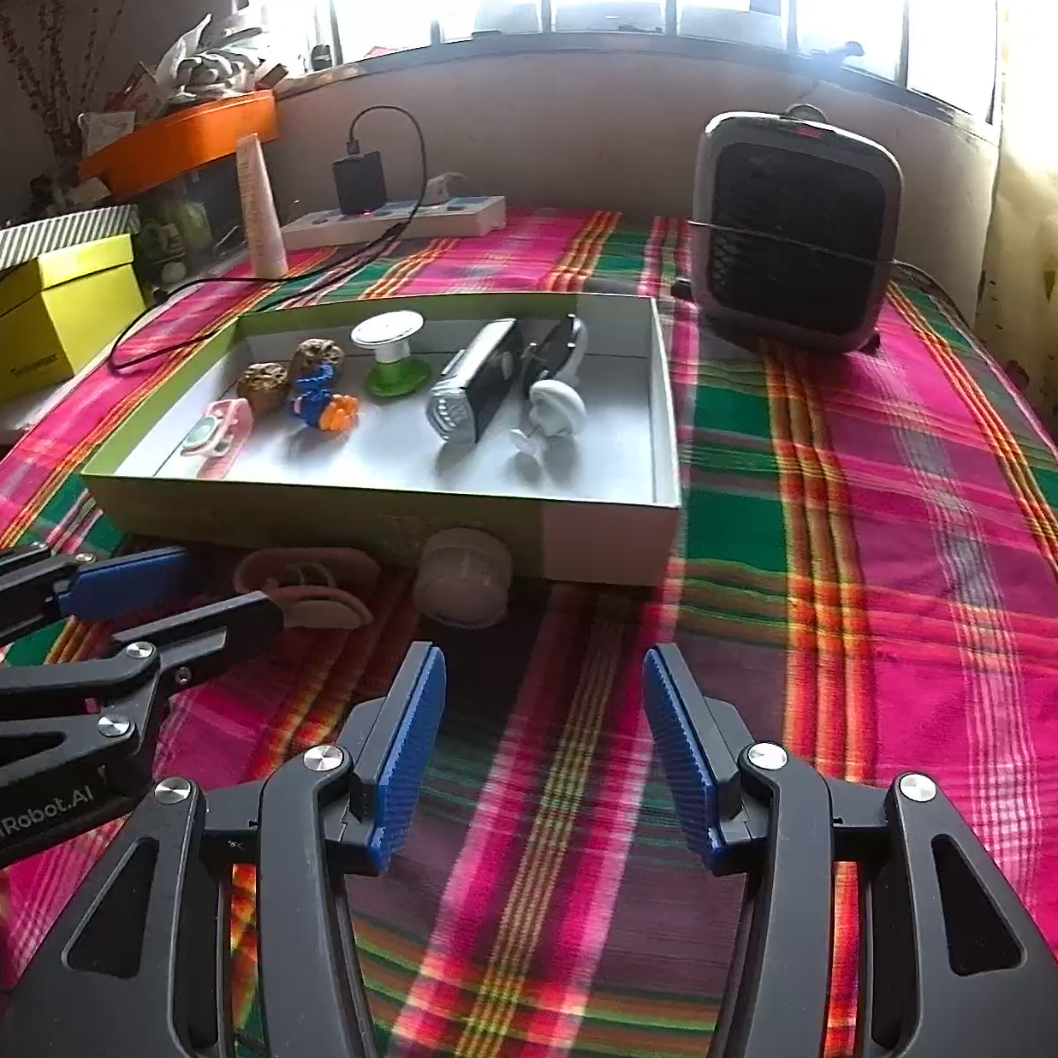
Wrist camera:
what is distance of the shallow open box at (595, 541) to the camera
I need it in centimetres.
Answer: 14.9 centimetres
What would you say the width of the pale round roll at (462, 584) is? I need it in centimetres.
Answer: 2.7 centimetres
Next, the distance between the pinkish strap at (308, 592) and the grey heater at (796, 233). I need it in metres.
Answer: 0.279 metres
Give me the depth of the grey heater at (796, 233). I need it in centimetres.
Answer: 22.3 centimetres
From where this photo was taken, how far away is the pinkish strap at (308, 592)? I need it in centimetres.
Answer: 14.7 centimetres
